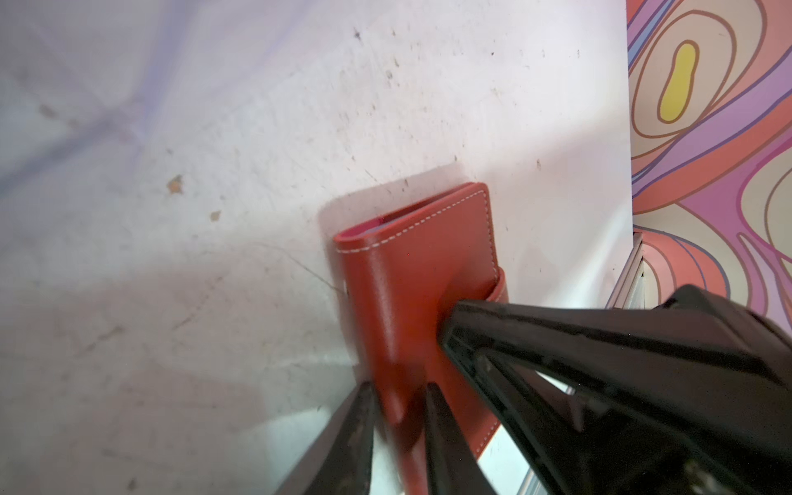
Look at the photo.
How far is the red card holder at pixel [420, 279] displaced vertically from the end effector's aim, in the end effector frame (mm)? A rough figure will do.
37 up

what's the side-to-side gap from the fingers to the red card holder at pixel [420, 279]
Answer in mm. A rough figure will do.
8 to the right

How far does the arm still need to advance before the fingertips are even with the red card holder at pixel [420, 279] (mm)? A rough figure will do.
16

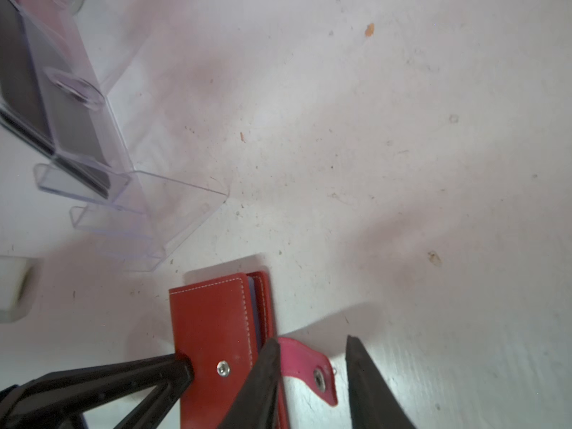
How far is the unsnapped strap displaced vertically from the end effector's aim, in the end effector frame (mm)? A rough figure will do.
50 down

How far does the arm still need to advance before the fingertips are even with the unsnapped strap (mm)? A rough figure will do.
30

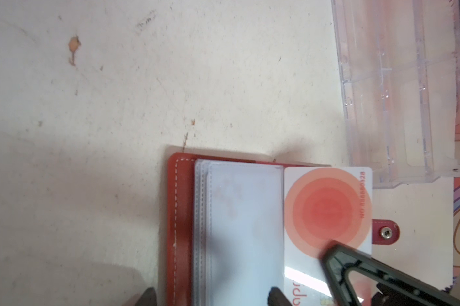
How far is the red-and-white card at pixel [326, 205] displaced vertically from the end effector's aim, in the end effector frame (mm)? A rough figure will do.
12 up

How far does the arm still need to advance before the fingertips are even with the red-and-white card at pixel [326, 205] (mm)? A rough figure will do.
52

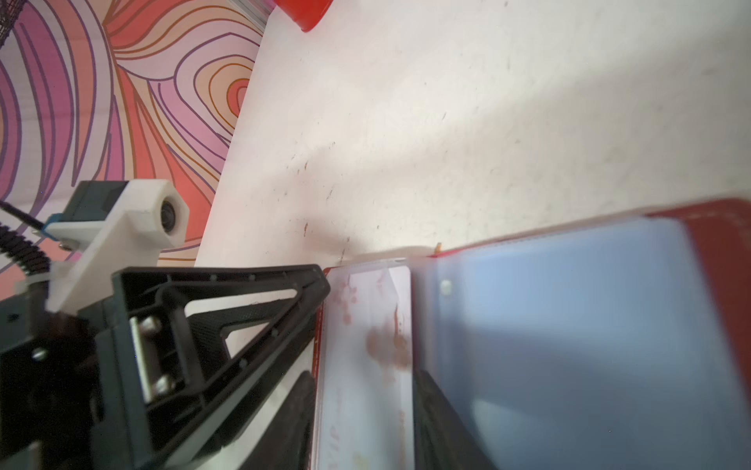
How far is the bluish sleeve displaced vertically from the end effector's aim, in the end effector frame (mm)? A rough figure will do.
28 up

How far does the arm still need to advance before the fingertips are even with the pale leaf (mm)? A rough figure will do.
27

